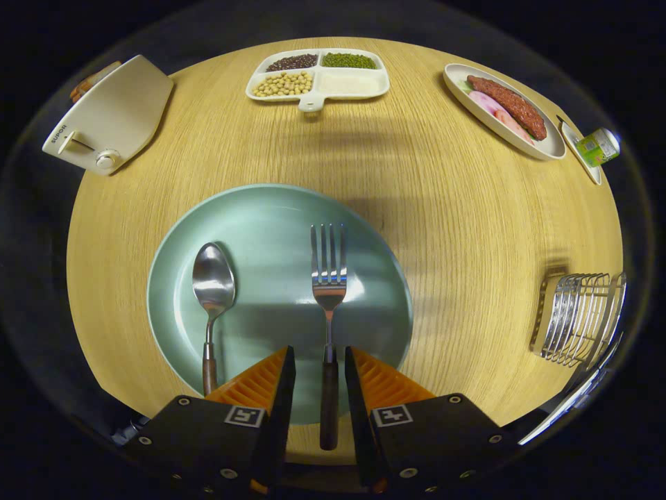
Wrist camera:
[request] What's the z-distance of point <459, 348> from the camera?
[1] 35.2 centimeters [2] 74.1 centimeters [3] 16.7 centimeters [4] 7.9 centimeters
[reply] 3
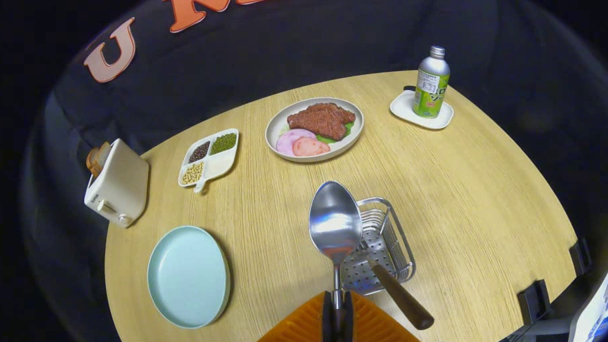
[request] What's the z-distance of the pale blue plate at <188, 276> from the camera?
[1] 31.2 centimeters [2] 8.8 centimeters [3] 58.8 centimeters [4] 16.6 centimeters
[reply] 1
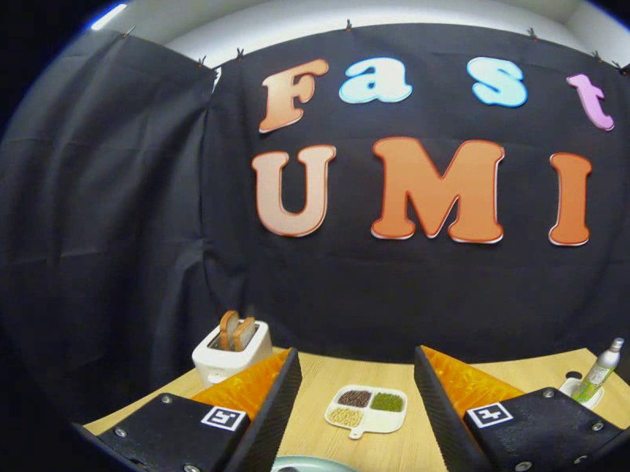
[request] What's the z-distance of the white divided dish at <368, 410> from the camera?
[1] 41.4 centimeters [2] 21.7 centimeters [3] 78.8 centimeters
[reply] 1
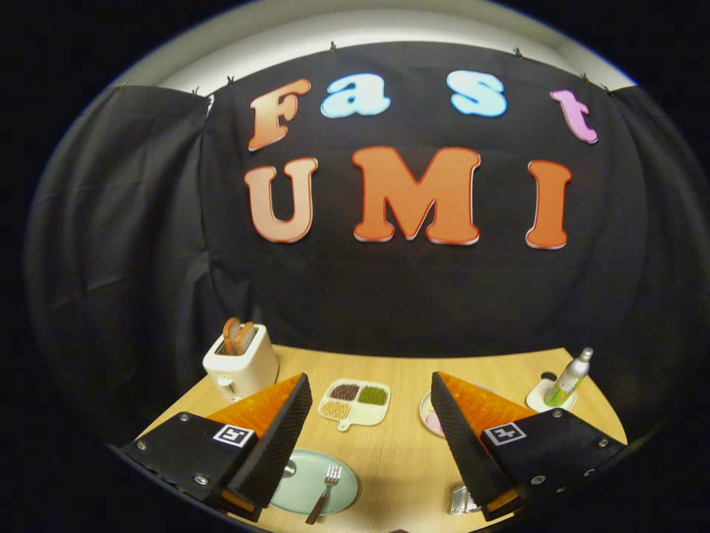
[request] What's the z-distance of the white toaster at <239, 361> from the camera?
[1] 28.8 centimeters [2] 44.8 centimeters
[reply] 2
